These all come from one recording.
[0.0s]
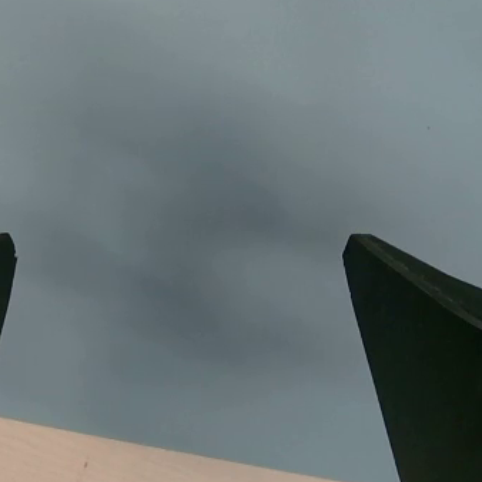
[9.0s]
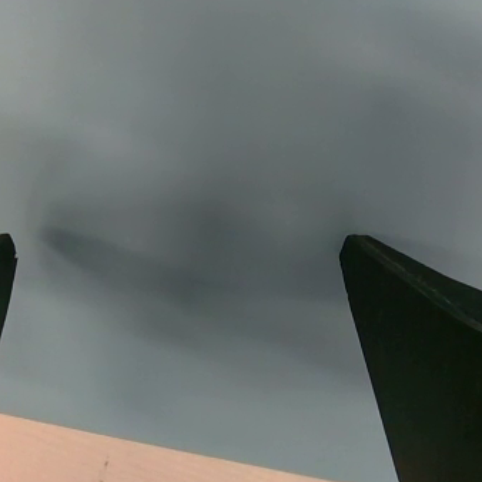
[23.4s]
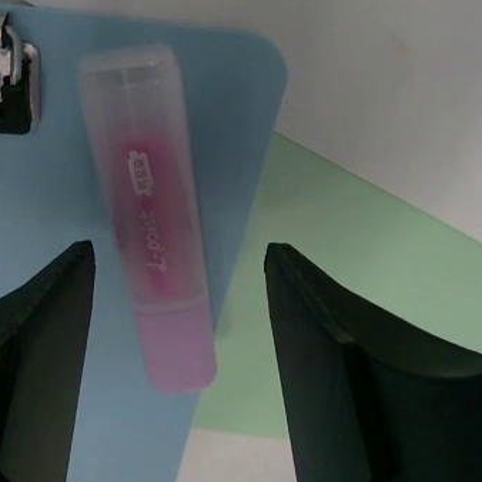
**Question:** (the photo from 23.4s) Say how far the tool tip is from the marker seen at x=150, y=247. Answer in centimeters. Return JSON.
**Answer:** {"result_cm": 0.8}

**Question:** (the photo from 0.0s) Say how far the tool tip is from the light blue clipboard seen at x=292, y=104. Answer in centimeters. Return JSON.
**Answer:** {"result_cm": 7.2}

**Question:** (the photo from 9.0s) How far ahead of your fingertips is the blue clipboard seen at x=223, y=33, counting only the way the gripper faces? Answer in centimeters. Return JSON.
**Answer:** {"result_cm": 3.3}

